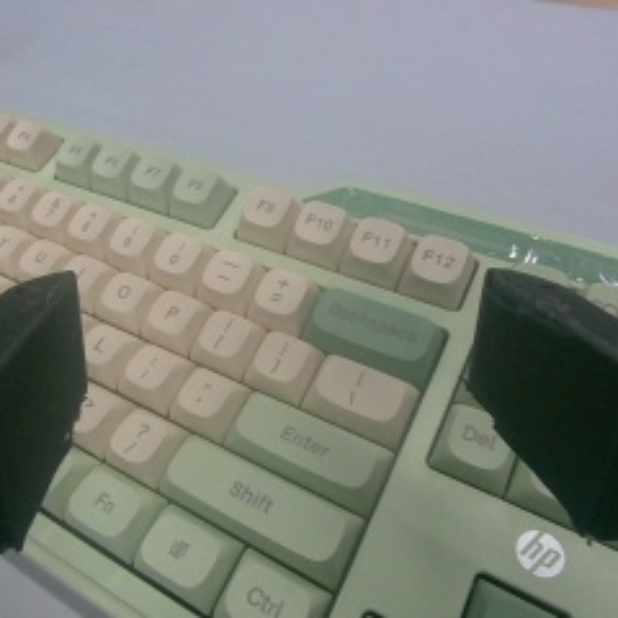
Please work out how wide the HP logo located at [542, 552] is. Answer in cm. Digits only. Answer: 1
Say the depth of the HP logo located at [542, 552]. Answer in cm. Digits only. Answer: 13
